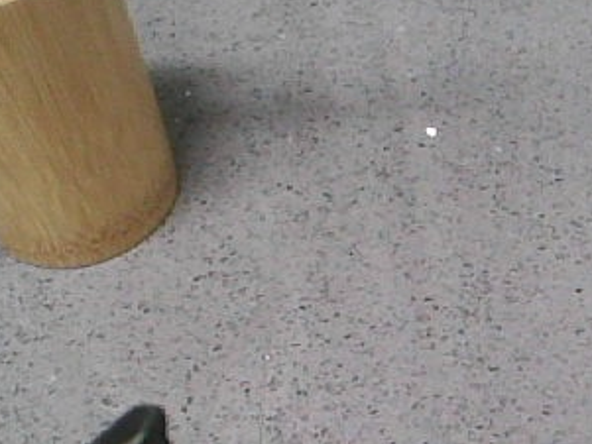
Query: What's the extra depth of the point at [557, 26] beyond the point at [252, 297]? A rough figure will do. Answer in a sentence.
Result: It's 85 mm farther away.
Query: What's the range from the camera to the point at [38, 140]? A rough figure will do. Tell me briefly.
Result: Close to 343 mm.
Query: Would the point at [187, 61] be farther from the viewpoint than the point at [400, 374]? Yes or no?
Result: yes
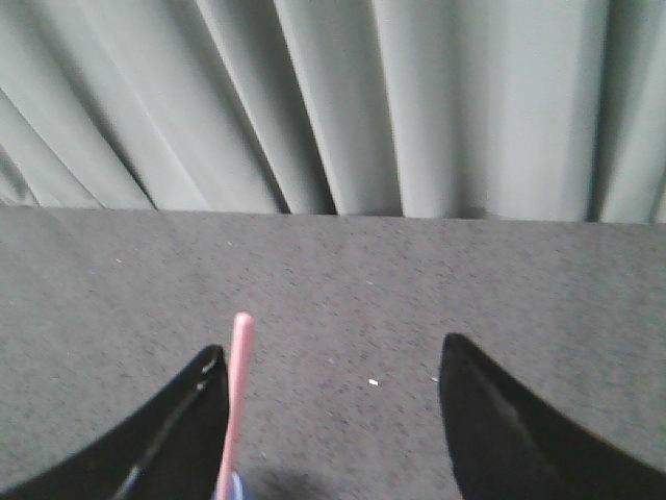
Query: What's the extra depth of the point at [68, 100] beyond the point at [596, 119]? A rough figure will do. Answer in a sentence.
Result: It's 164 mm farther away.
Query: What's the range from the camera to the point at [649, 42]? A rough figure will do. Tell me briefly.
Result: Close to 387 mm.
